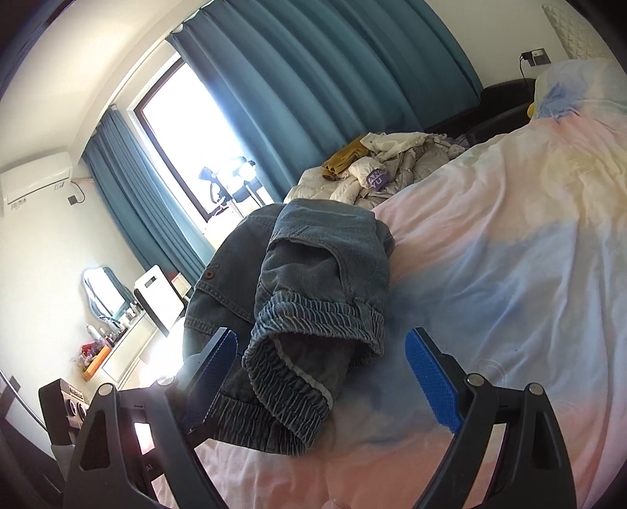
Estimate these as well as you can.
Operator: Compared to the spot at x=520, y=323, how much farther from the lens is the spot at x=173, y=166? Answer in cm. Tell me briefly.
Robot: 143.1 centimeters more distance.
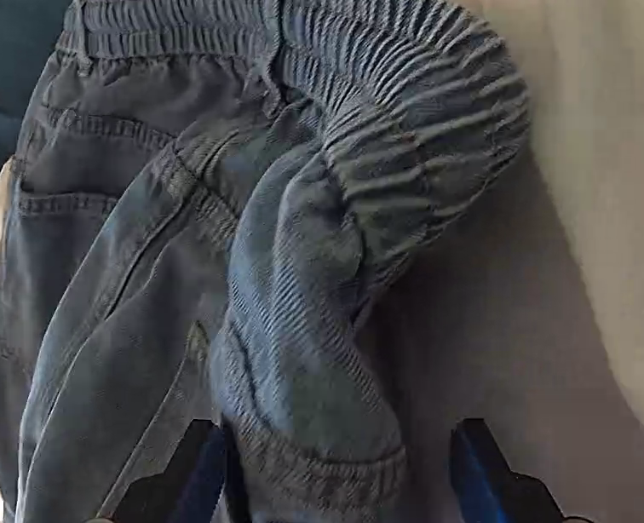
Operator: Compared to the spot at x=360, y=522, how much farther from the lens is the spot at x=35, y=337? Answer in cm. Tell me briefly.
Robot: 19.2 centimeters more distance.
